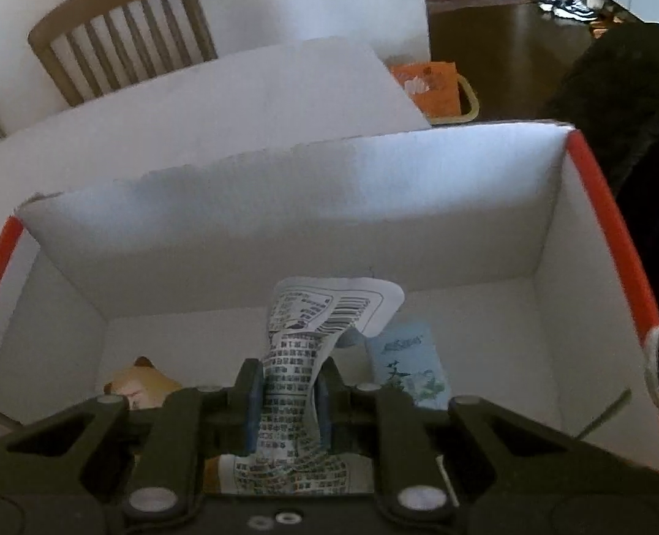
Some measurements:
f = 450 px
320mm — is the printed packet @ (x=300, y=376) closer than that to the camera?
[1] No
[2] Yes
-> [2]
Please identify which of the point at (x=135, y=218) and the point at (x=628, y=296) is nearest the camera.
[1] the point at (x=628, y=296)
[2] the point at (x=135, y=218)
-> [1]
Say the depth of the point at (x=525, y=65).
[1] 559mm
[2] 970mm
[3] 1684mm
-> [3]
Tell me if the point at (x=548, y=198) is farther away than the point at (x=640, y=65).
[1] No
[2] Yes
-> [1]
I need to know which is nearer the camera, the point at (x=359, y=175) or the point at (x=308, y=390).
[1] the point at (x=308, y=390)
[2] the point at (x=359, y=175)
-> [1]
